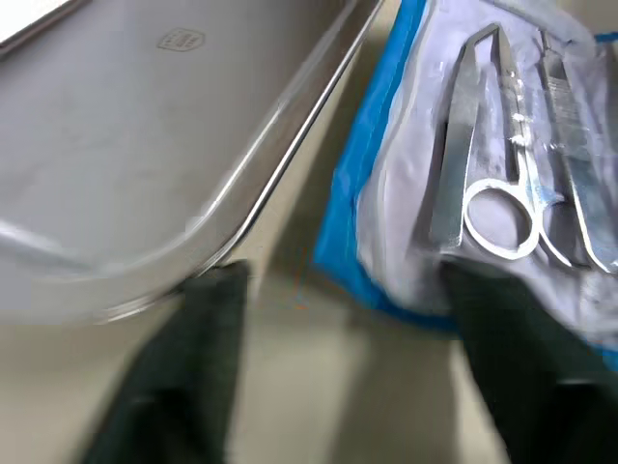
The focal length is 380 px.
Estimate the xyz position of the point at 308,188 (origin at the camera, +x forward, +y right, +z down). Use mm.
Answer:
(142, -1, -16)

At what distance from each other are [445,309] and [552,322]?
0.03 m

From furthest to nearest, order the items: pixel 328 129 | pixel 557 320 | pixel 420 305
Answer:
pixel 328 129
pixel 420 305
pixel 557 320

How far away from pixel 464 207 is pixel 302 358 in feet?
0.21

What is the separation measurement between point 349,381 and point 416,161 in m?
0.07

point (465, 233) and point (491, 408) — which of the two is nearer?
point (491, 408)

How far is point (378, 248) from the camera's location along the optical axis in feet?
0.32

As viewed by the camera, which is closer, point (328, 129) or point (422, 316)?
point (422, 316)

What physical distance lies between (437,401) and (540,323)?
4.4cm

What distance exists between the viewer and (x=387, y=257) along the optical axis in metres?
0.10

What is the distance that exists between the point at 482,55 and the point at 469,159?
55 millimetres

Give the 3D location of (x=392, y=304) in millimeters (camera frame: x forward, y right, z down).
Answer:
(95, 21, 18)

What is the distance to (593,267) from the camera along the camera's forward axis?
103mm

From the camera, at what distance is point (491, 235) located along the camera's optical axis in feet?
0.35

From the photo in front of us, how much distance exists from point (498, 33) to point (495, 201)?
0.275 ft

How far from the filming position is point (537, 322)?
2.61 inches

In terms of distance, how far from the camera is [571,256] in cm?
10.4

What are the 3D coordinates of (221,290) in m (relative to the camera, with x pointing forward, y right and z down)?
(0.078, -0.018, 0.012)

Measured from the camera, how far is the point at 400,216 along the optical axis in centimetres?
10.3

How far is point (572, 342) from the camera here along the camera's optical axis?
0.206 feet

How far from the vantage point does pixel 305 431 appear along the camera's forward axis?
97 millimetres

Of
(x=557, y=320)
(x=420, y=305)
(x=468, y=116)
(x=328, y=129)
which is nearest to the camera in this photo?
(x=557, y=320)

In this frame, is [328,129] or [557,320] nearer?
[557,320]
